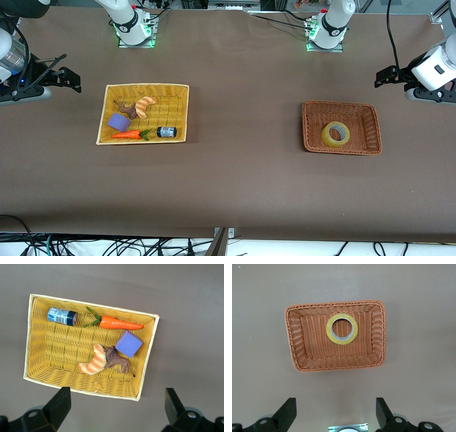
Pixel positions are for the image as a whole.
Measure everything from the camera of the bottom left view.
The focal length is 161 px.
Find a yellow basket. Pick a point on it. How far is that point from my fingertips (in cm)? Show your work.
Where the fingertips would meet: pixel (119, 391), depth ~ 16.4 cm
Yellow basket: pixel (38, 357), depth ~ 55.0 cm
Forward = object depth - fingertip depth = 55.0 - 16.4 = 38.6 cm
Right of the fingertips ~ -30.6 cm
Down from the fingertips ~ 2.6 cm
Straight-line distance = sqrt(forward**2 + right**2 + down**2) = sqrt(38.6**2 + (-30.6)**2 + 2.6**2) = 49.3 cm
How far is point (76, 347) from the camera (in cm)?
56.3
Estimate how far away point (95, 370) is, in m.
0.542
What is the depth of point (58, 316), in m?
0.497
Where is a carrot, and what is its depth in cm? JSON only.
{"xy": [121, 323], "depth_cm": 53.0}
